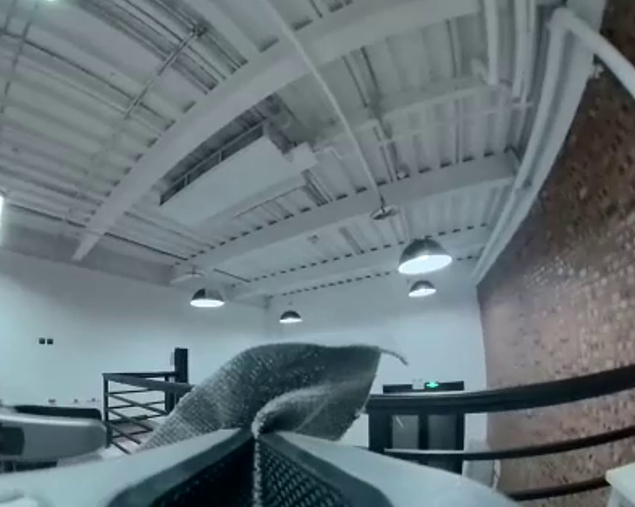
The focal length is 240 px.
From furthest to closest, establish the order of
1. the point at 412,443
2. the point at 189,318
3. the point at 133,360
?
the point at 412,443 > the point at 189,318 > the point at 133,360

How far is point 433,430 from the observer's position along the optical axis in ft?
15.901

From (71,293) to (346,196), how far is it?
4.245 m

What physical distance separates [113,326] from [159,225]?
6.315 feet

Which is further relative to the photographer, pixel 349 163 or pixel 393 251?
pixel 393 251

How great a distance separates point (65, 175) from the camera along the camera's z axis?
69.20 inches

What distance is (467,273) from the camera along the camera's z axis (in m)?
5.477

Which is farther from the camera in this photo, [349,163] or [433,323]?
[433,323]

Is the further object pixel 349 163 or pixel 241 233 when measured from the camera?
pixel 241 233

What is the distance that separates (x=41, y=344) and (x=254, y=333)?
15.361 feet

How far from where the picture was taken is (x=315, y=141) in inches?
79.61

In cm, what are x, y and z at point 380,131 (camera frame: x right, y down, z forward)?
(57.6, -108.6, 219.8)

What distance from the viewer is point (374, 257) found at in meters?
4.757

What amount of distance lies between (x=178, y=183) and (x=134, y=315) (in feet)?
8.957

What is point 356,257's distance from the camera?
16.046 ft

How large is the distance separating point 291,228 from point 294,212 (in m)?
0.219

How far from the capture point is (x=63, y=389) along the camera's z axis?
1983 millimetres

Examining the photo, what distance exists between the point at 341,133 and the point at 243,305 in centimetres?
489.9

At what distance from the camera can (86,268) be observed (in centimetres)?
285.9

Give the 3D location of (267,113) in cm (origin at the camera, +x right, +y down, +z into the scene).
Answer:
(-36.1, -115.5, 193.1)

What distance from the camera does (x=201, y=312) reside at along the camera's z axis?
182.88 inches

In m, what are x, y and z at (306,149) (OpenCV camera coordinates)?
(-0.068, -0.814, 1.927)

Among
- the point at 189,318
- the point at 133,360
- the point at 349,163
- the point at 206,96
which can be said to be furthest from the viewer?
the point at 189,318
